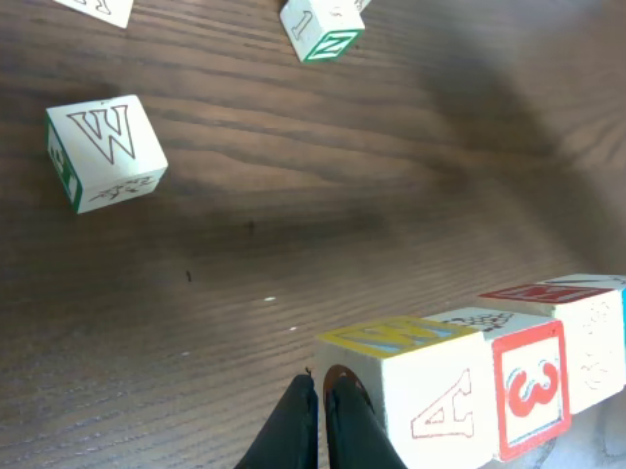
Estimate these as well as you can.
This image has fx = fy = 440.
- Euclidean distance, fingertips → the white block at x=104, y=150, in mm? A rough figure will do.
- 112 mm
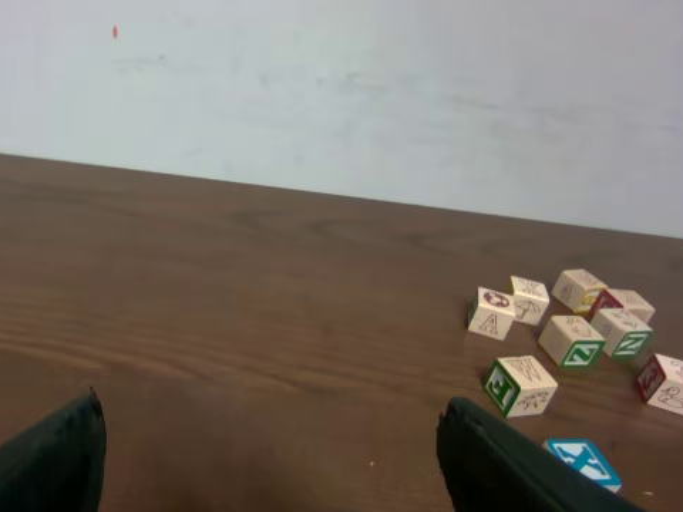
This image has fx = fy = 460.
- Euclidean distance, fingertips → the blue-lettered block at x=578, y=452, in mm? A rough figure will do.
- 257 mm
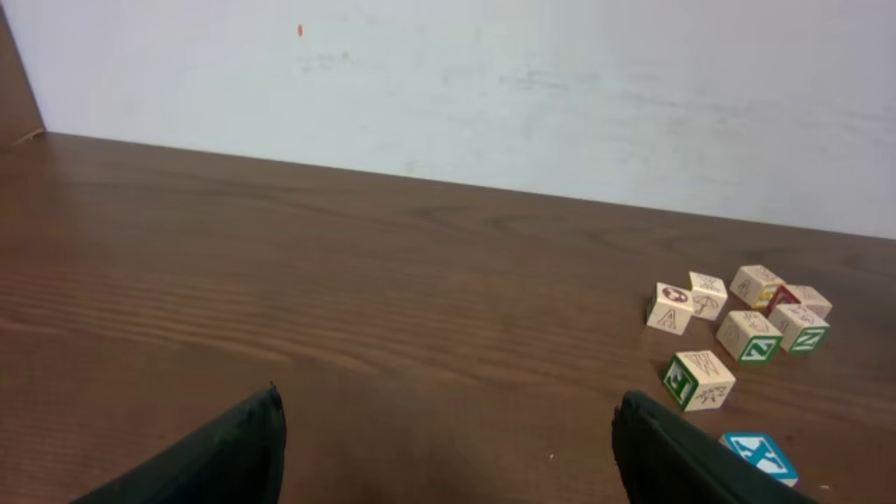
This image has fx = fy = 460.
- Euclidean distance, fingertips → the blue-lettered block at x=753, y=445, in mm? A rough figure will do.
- 258 mm
